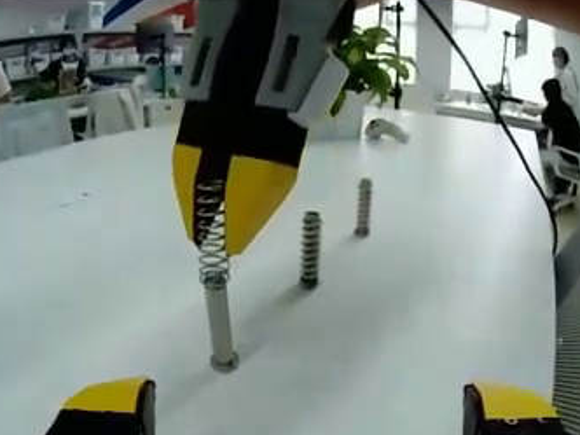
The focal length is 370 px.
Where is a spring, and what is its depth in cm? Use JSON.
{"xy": [210, 193], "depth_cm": 16.5}
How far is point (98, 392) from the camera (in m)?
0.083
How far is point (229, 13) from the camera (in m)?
0.158
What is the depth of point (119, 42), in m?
3.847
